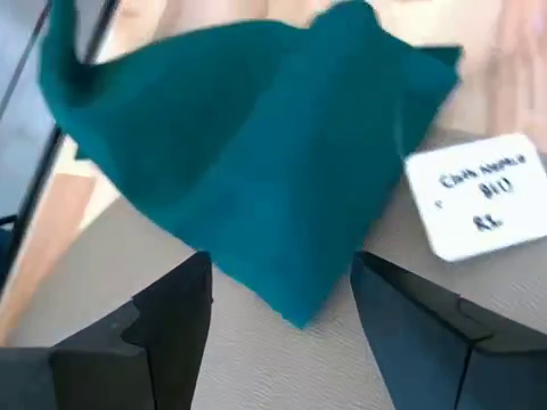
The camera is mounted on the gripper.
point x=187, y=360 range from camera = 76 mm
which nearer point x=162, y=287 vs point x=531, y=256 = point x=162, y=287
camera depth of point x=429, y=156 = 140 mm
point x=451, y=248 depth from viewpoint = 130 mm
estimated depth of point x=301, y=257 = 148 mm
